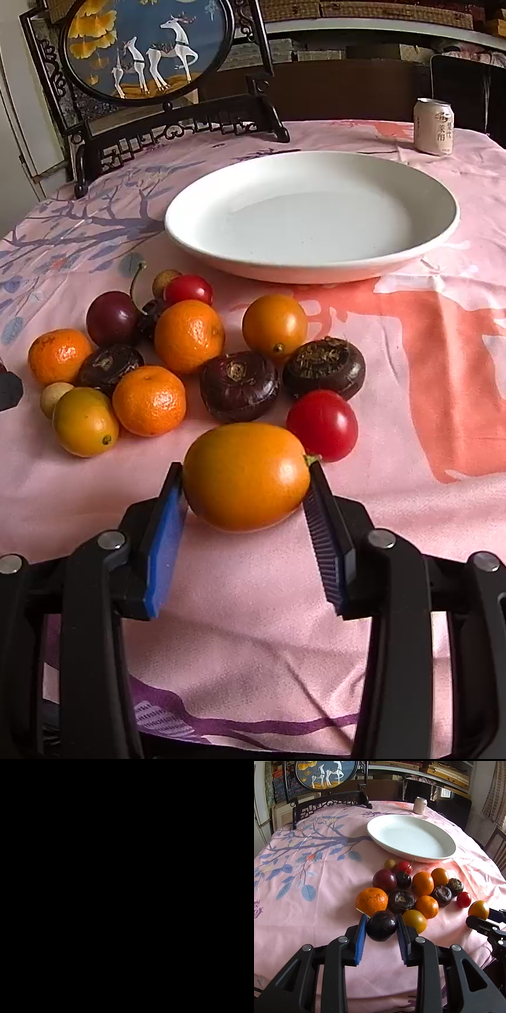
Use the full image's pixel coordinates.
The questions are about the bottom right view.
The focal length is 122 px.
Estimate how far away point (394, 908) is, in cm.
17.0
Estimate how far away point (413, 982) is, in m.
0.111
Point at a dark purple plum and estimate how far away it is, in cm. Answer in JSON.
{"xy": [381, 925], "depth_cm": 10.4}
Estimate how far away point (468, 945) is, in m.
0.139
